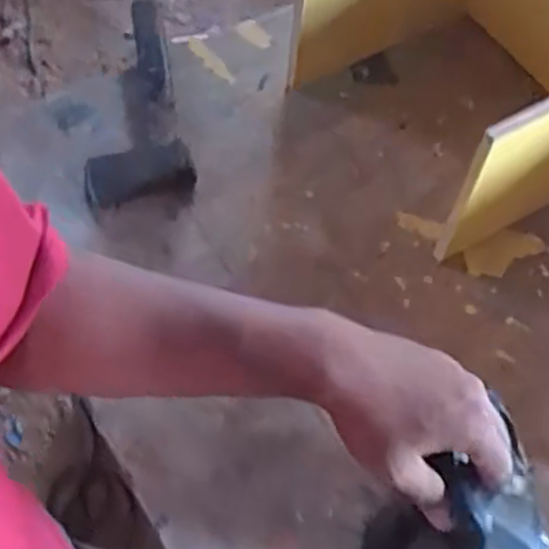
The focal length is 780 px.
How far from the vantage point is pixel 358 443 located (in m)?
0.485

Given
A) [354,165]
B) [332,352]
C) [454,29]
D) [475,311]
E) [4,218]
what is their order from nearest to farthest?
[4,218] → [332,352] → [475,311] → [354,165] → [454,29]

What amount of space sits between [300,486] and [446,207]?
0.380m

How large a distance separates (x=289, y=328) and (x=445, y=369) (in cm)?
10.5

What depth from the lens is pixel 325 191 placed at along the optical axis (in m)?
0.935

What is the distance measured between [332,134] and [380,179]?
0.084 meters

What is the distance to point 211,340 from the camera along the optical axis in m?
0.486

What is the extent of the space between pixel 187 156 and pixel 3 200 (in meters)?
0.513

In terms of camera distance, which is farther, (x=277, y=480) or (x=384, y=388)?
(x=277, y=480)

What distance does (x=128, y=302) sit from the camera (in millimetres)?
493

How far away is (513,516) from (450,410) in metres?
0.177

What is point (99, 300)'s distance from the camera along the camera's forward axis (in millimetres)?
495

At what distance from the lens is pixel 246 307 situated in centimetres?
48.9

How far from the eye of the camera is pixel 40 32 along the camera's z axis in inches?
87.72

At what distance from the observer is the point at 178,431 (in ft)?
2.408

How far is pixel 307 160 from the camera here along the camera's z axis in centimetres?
95.6

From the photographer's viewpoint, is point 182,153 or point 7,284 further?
point 182,153

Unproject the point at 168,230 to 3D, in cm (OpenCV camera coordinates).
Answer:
(-12.6, -5.2, 92.3)

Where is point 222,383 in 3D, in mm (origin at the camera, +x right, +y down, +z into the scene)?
(-33, 69, 492)

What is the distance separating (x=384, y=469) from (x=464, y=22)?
77.9 centimetres

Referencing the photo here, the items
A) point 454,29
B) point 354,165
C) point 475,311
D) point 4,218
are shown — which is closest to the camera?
point 4,218

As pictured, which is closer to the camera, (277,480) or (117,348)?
(117,348)

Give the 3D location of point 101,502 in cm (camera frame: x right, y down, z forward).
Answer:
(-34.5, 45.5, 152.1)
